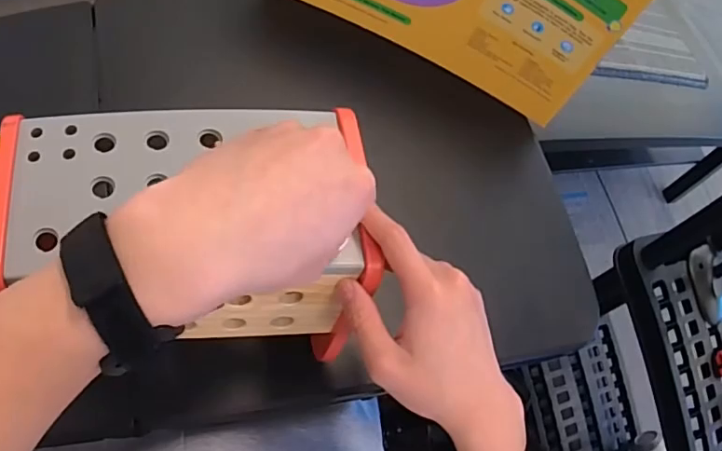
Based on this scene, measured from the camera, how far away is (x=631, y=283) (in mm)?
928

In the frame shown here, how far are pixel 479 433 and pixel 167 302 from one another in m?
0.212

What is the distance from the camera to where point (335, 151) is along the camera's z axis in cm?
26.0

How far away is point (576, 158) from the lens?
1356 millimetres

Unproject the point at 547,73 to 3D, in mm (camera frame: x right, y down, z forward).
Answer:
(230, -184, 645)

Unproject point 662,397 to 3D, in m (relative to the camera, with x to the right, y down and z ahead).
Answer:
(0.533, 0.253, 0.848)

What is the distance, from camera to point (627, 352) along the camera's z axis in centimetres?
133.1

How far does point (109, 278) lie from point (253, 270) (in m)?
0.060

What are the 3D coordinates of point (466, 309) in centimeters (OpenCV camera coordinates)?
(6.6, 4.8, 34.4)

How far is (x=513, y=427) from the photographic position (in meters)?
0.347

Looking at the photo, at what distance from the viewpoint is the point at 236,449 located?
1.504 ft

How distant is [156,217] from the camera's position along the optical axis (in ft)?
0.720

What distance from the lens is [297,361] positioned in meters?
0.479

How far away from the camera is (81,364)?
0.207 m
